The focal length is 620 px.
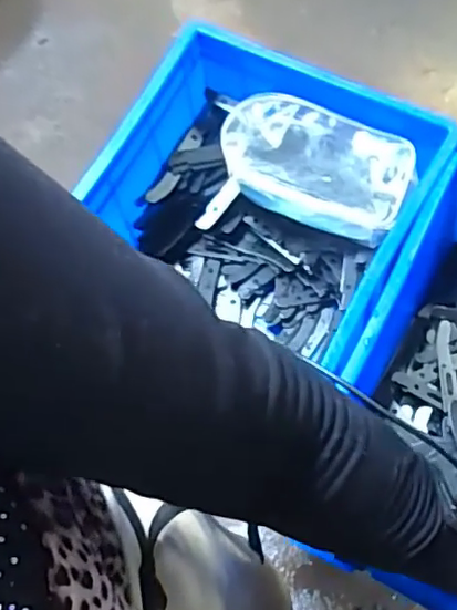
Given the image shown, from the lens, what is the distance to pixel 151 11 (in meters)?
1.816

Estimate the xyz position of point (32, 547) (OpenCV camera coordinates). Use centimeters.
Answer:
(-6.4, 8.1, 21.1)

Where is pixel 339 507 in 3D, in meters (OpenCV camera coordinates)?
(0.057, 0.105, 0.308)

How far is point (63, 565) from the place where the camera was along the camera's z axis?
0.217 metres

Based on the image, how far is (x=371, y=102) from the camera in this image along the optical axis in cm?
68.5

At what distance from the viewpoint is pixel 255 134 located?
692mm

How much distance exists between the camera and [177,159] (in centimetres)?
72.7

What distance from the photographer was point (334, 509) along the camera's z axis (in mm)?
309

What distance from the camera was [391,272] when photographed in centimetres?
56.0

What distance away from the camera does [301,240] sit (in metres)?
0.709

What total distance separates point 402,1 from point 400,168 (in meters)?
1.380

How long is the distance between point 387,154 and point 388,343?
197 millimetres

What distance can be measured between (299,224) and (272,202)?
3.8cm

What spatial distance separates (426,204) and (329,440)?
38.7 cm

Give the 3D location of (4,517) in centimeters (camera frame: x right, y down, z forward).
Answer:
(-7.0, 7.0, 21.0)

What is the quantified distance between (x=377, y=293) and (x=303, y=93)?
0.844 ft

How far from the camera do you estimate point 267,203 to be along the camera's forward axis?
0.698 meters

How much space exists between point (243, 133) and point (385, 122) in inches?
5.75
